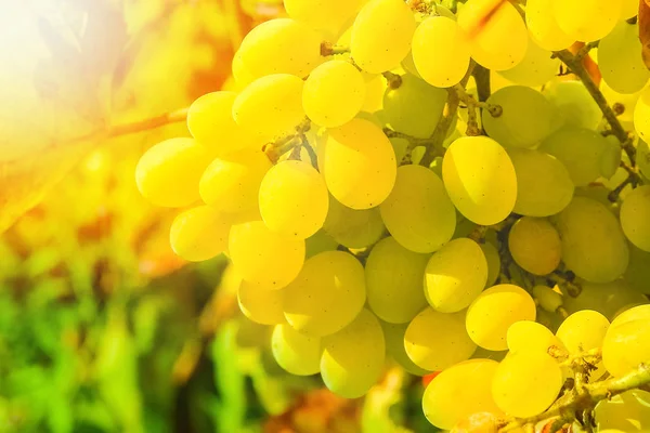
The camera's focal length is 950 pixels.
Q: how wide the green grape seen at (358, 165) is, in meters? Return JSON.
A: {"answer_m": 0.019}
